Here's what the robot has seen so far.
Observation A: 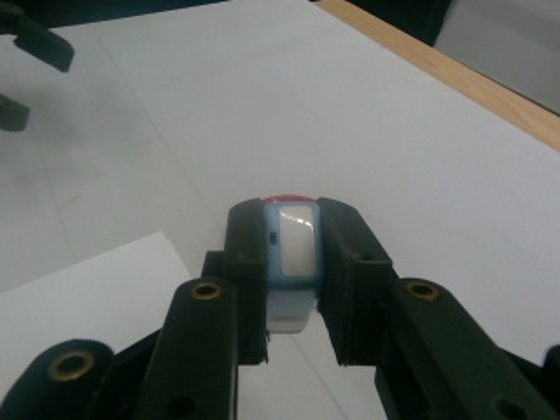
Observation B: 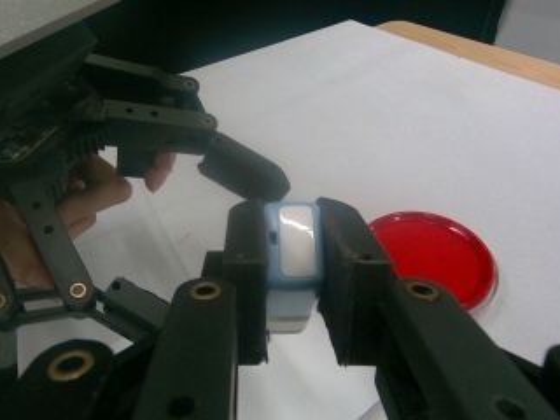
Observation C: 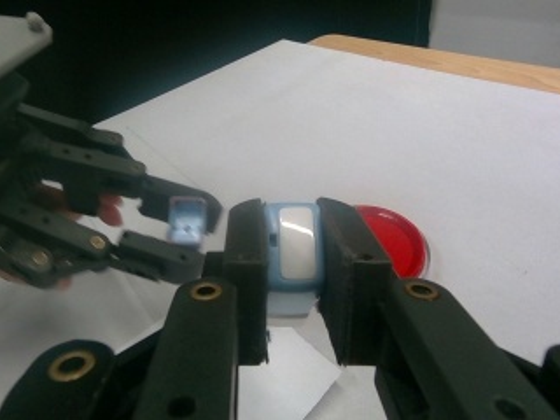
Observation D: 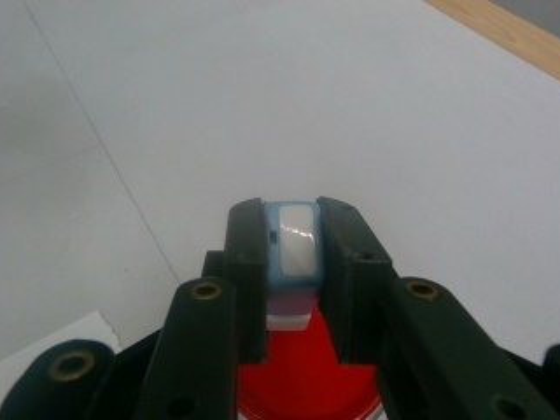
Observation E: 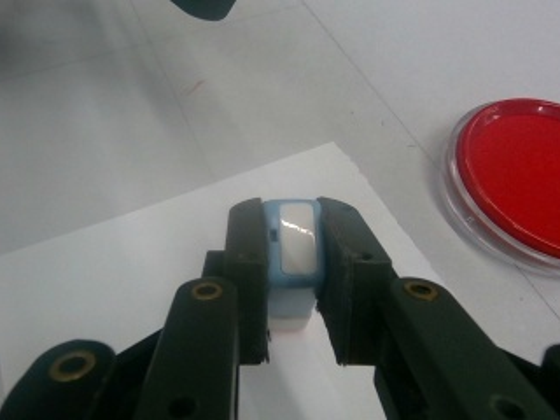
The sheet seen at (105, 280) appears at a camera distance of 13.3 centimeters.
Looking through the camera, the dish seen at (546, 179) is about 15.6 centimeters away.
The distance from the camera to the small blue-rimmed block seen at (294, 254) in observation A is 9.2 centimeters.
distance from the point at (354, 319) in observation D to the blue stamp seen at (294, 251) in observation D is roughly 2.4 centimeters
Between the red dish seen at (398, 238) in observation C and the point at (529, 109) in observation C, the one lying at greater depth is the point at (529, 109) in observation C.
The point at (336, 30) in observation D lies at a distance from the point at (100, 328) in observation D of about 26.7 centimeters.
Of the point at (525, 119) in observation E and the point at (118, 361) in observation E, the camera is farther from the point at (525, 119) in observation E.
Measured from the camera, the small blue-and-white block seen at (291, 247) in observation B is 9.1 centimeters away.
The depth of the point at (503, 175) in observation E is 15.5 centimeters.
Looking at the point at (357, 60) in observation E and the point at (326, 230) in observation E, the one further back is the point at (357, 60) in observation E.
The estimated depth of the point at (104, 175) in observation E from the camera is 15.4 centimeters.
